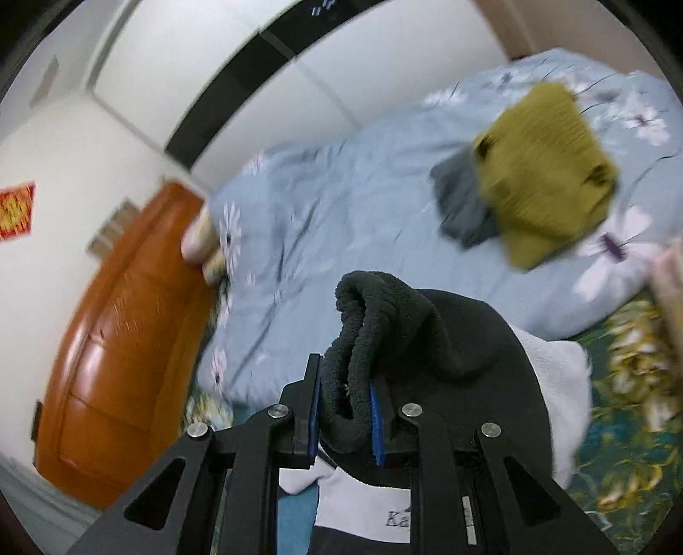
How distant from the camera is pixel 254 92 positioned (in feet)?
3.315

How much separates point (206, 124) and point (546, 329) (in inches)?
67.37

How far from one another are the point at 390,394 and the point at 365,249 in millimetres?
493

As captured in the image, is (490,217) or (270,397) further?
(270,397)

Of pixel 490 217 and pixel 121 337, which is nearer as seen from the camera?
pixel 490 217

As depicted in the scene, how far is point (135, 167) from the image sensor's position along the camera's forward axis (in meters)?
1.047

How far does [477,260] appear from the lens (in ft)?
1.188

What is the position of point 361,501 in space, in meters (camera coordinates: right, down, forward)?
(0.031, 0.308, 0.295)

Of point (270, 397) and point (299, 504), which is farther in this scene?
point (270, 397)

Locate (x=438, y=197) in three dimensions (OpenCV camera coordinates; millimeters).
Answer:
(174, -170, 418)

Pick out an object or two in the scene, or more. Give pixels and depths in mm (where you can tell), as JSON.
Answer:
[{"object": "olive garment", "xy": [542, 179], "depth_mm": 238}, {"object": "wooden headboard", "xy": [119, 341], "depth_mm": 743}, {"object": "logo", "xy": [397, 518]}, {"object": "light-blue floral duvet", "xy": [341, 205], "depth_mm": 741}]

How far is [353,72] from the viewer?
0.929 metres

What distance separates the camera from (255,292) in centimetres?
72.3

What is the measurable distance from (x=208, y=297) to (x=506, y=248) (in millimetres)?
1190

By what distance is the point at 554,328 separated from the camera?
0.251 meters

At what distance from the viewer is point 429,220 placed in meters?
0.472

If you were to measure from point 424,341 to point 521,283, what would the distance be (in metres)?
0.274

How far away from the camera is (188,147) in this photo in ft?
4.047
